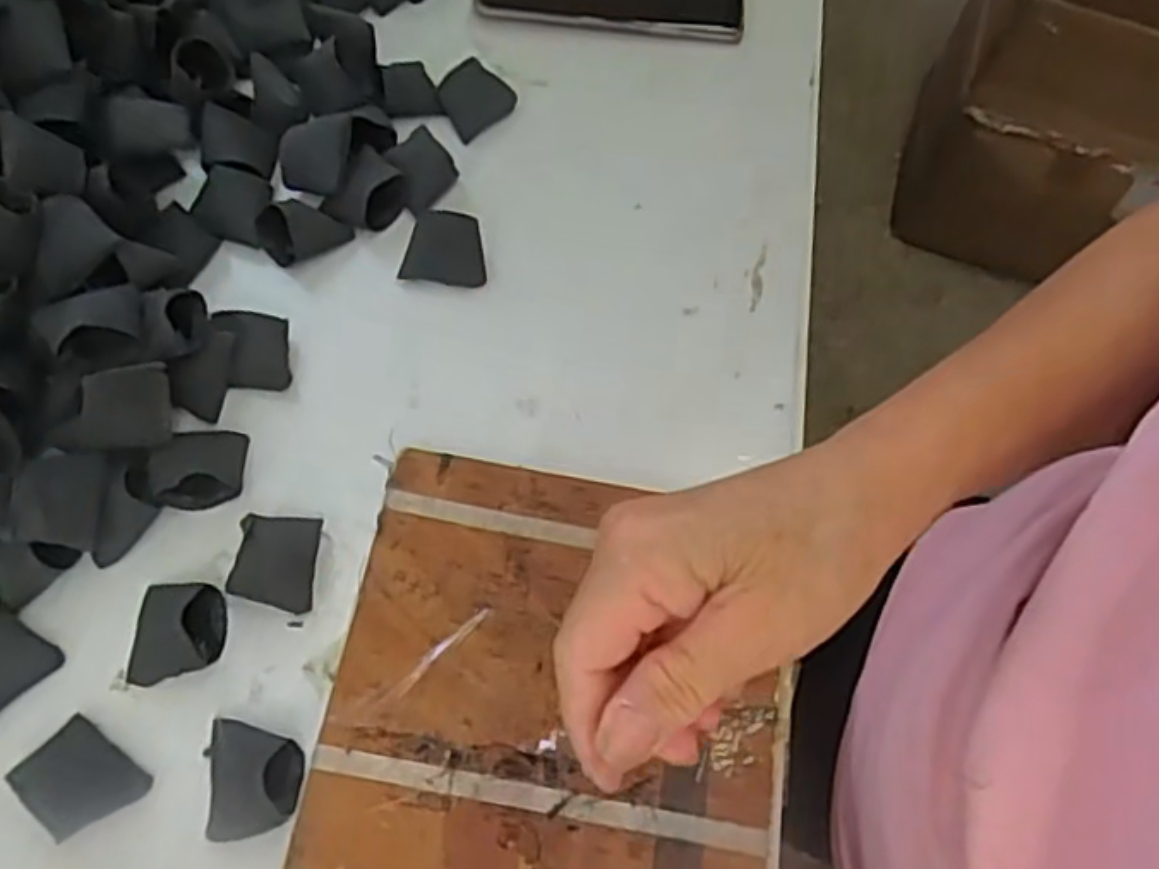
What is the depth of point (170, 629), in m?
0.378
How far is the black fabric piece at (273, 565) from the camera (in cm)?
41.0
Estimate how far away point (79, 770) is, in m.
0.360
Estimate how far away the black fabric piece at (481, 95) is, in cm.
53.1
